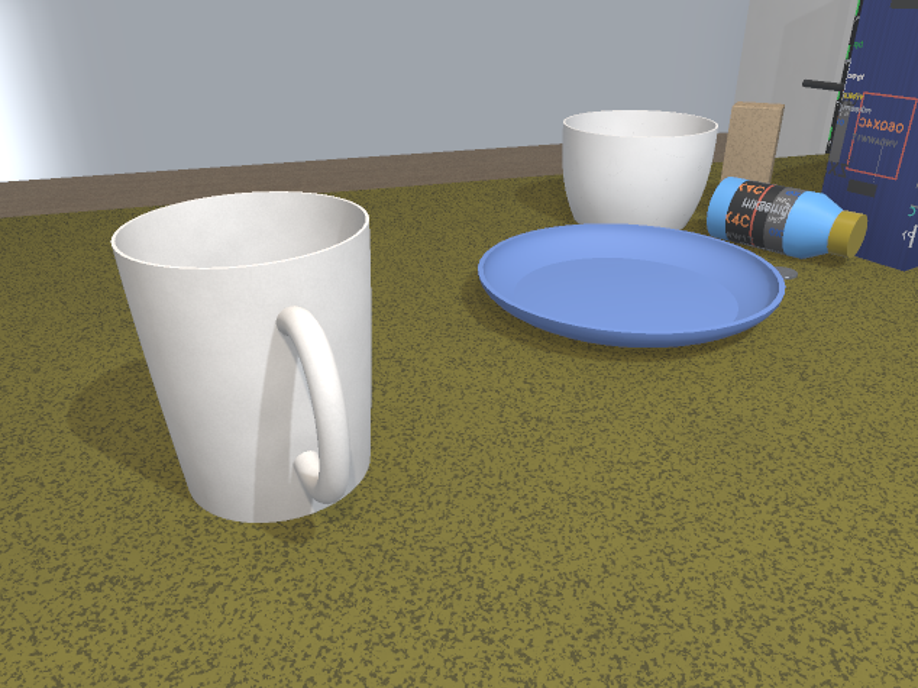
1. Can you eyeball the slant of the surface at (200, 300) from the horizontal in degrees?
88 degrees
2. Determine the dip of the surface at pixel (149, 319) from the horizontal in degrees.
87 degrees
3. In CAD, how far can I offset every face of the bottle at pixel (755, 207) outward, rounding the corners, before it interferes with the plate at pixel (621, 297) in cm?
4.4cm
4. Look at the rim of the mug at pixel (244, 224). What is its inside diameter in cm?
8.7cm
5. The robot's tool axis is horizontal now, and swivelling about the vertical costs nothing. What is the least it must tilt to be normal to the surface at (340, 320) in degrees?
3 degrees
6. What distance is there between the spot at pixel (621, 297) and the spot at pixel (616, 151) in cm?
14.0cm
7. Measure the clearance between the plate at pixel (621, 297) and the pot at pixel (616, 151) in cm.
3.3cm
